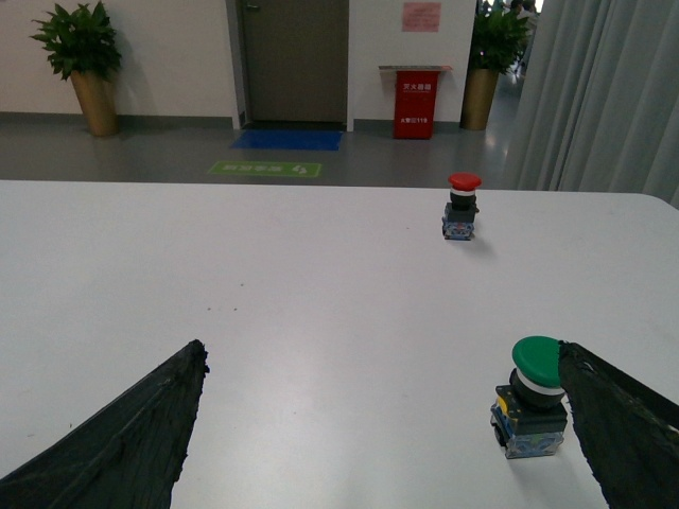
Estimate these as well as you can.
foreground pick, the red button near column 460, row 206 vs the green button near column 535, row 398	the green button
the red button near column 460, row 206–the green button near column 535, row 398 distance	29.6 centimetres
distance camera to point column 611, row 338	36.7 centimetres
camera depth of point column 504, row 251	49.3 centimetres
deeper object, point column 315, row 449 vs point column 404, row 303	point column 404, row 303
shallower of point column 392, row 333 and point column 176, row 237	point column 392, row 333
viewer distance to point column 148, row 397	7.6 centimetres
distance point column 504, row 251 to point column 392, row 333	20.6 centimetres
